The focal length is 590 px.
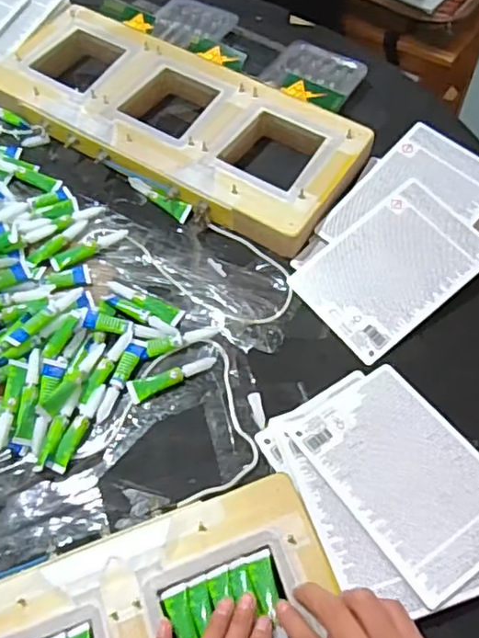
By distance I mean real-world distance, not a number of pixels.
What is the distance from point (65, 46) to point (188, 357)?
1.471 feet

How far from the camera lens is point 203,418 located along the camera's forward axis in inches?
20.42

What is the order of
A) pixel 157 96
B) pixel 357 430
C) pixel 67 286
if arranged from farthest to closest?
pixel 157 96
pixel 67 286
pixel 357 430

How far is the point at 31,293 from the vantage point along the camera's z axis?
1.814ft

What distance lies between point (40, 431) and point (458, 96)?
3.799ft

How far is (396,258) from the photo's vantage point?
0.572 meters

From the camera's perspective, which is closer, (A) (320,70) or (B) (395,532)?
(B) (395,532)

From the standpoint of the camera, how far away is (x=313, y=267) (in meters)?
0.581

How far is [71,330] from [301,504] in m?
0.254

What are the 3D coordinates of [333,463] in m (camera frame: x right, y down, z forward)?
(0.075, 0.117, 0.479)

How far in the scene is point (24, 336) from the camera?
1.725ft

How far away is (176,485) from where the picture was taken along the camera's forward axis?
1.617 feet

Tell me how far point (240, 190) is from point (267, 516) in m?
0.314

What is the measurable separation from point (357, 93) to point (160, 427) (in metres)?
0.448

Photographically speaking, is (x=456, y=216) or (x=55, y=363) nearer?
(x=55, y=363)

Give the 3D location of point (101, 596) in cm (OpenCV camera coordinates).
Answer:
(-9.7, 19.6, 41.5)

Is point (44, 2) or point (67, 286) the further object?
point (44, 2)

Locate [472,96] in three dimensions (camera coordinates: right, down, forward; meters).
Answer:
(0.660, -0.632, 1.715)

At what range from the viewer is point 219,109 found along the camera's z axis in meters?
0.653

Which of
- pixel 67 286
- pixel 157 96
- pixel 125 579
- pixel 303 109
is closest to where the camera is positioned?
pixel 125 579

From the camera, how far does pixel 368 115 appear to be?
682 mm

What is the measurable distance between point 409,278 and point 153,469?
293mm

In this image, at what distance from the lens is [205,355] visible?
544 millimetres
